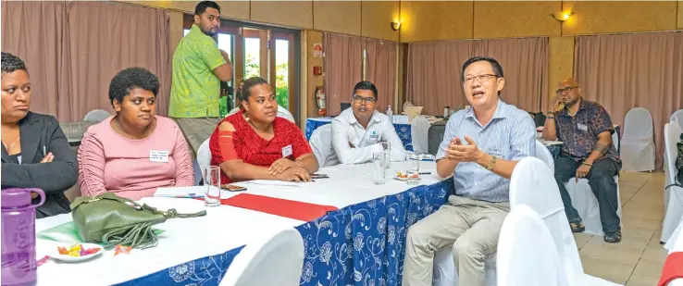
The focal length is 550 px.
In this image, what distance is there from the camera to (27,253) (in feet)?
3.97

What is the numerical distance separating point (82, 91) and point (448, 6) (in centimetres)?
664

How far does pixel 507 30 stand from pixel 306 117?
3.84 metres

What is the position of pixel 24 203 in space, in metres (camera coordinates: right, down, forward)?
(-0.69, 0.13, 1.20)

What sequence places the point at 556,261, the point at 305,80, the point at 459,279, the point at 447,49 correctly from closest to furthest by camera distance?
the point at 556,261, the point at 459,279, the point at 305,80, the point at 447,49

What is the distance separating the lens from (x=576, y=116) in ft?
14.4

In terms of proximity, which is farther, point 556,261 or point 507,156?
point 507,156

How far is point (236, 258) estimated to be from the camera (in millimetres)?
936

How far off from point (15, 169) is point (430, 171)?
6.46 feet

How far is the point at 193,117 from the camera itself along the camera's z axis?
4.50 metres

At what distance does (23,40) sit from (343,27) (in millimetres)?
4978

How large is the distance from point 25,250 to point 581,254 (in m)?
3.48

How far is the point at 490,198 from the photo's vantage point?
2641 millimetres

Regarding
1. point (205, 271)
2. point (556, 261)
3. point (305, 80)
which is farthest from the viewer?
point (305, 80)

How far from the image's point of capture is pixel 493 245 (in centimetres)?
237

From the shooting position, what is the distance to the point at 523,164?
1.83 metres

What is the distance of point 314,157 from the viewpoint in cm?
300

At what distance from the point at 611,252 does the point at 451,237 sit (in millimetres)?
1986

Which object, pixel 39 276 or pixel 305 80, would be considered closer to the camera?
pixel 39 276

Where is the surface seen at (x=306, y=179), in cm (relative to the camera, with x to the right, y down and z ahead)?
(-17, 17, 260)

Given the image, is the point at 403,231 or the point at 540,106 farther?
the point at 540,106

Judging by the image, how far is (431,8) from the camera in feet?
33.3

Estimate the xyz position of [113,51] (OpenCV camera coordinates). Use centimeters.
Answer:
(-239, -96, 573)
